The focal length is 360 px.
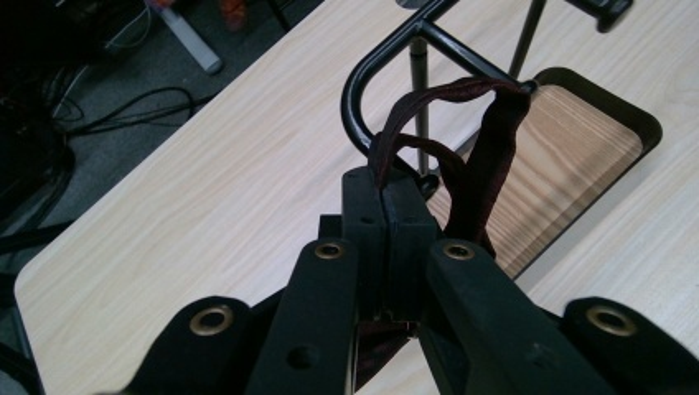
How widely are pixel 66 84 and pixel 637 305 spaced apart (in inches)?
76.75

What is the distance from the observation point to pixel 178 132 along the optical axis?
16.12 inches

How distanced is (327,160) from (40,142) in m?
1.441

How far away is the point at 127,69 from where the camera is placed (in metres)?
1.448

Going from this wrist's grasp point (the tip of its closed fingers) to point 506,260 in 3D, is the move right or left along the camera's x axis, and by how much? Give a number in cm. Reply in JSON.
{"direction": "right", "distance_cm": 10.9}

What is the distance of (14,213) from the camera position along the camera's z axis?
1.304 metres

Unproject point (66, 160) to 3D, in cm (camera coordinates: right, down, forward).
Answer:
(-105.5, -14.0, 132.3)

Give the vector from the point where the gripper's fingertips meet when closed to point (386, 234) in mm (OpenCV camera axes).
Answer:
(-1, 7, -25)

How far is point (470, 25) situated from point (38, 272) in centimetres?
53.1

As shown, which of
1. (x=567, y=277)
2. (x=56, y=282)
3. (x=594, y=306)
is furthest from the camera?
(x=56, y=282)

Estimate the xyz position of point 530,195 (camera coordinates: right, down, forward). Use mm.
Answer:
(142, -2, 282)

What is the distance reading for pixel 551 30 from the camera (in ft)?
1.105

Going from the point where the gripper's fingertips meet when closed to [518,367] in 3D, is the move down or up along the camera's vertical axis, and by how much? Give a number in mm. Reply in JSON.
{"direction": "down", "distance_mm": 21}

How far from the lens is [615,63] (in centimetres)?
31.1

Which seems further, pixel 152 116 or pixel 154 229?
pixel 152 116

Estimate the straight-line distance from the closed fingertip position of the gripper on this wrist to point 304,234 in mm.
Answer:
223

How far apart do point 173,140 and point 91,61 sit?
1.495 m

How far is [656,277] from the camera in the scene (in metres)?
0.249

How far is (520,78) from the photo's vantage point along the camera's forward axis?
326mm

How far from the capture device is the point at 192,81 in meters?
1.334

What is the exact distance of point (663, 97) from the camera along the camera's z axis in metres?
0.291

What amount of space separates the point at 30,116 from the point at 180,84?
1.858ft

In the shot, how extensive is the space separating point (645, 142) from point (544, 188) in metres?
0.082

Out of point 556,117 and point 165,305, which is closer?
point 556,117

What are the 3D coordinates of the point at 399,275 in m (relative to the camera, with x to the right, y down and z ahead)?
(0.012, 0.019, 0.085)

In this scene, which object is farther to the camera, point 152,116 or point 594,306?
point 152,116

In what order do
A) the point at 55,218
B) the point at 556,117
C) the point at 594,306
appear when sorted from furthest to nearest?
1. the point at 55,218
2. the point at 556,117
3. the point at 594,306
